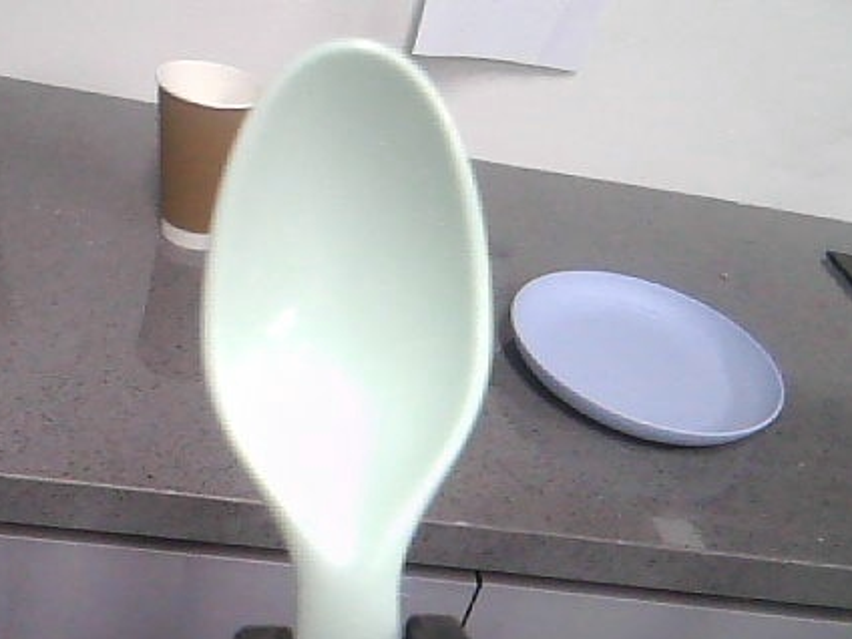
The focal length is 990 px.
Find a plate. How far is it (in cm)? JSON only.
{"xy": [648, 360], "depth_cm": 83.6}
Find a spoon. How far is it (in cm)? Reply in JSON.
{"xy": [348, 316], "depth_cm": 13.9}
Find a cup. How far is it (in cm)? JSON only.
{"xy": [205, 99], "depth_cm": 82.6}
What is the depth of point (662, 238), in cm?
105.3
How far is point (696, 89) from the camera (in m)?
1.084
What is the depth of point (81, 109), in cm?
101.5
